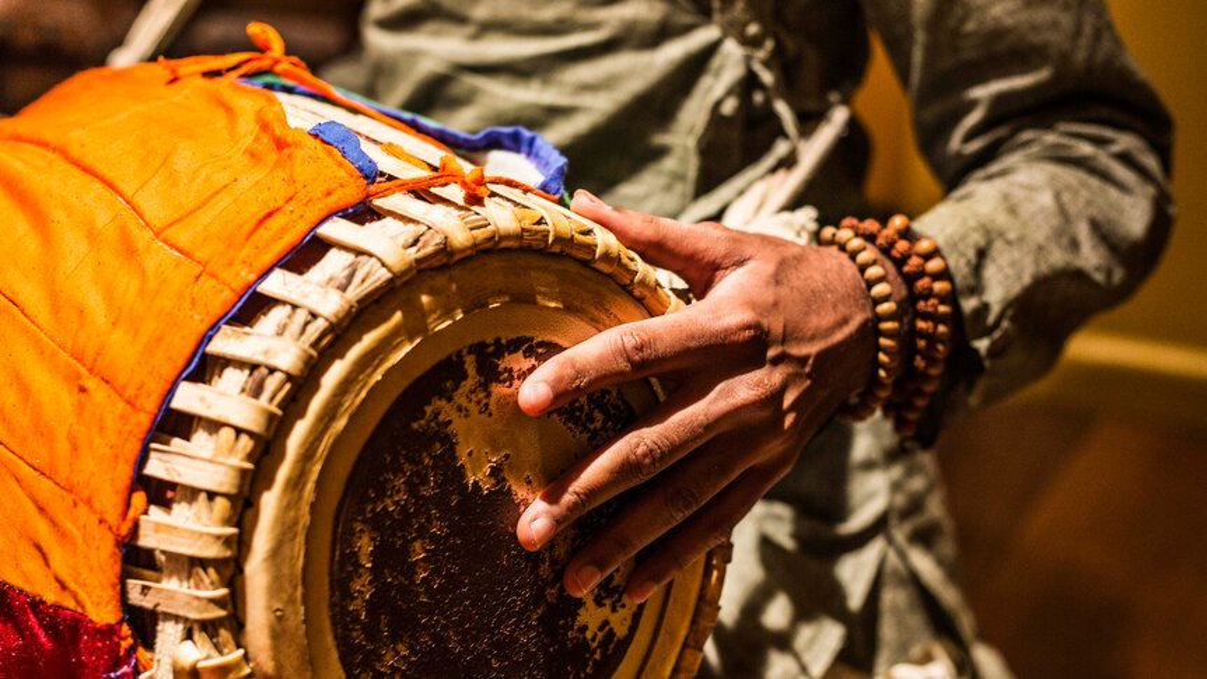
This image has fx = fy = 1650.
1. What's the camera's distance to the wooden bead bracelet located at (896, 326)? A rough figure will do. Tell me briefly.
About 67 cm from the camera.
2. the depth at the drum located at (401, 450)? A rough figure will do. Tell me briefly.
Maybe 55 cm.
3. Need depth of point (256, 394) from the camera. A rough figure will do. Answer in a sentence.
That's 52 cm.
